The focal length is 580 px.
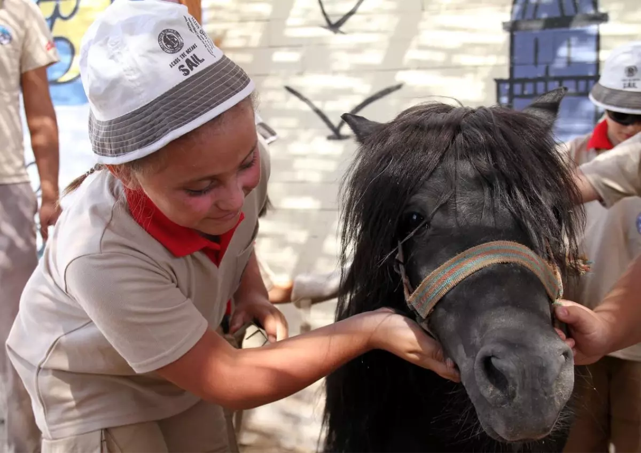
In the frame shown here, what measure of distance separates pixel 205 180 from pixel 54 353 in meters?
0.69

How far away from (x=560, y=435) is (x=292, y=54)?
8.99 feet

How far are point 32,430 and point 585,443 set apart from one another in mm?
2321

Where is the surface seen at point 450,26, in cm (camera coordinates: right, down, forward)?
(76, -118, 339)

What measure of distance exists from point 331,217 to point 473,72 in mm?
1216

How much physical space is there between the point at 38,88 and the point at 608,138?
2.60m

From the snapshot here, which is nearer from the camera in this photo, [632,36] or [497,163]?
[497,163]

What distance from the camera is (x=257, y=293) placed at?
6.37 ft

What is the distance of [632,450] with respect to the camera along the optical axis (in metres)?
2.30

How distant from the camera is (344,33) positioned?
3.57 meters

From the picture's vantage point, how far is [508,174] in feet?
4.26

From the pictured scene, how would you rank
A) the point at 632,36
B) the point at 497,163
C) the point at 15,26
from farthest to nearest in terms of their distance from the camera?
1. the point at 632,36
2. the point at 15,26
3. the point at 497,163

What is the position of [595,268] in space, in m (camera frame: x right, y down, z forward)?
(1.08, 0.16, 2.26)

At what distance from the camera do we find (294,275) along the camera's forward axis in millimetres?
3691

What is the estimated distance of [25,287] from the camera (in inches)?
65.8

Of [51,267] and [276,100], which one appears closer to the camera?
[51,267]

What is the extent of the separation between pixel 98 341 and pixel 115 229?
0.33 metres

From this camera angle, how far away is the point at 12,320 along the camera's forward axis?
8.33 feet

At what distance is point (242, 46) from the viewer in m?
3.71

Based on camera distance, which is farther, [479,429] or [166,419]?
[166,419]

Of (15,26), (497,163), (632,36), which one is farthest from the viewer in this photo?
(632,36)

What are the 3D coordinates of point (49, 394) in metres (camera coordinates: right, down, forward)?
(-0.73, 0.45, 1.56)

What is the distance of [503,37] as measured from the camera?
3338 millimetres
